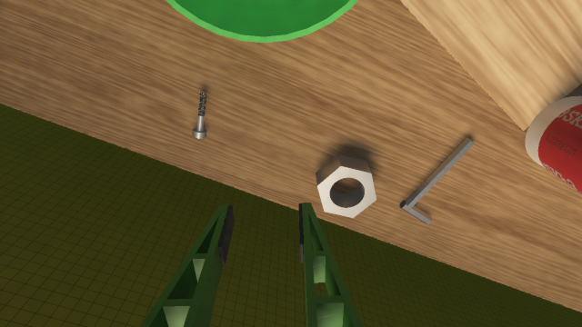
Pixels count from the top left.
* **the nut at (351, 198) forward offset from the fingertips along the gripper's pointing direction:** 5.0 inches
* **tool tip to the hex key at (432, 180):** 7.3 inches
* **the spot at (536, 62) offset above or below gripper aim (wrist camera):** up: 0.6 inches
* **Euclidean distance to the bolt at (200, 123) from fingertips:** 5.7 inches
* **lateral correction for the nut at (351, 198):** right
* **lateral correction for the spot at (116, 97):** left: 4.4 inches
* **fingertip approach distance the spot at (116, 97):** 5.5 inches
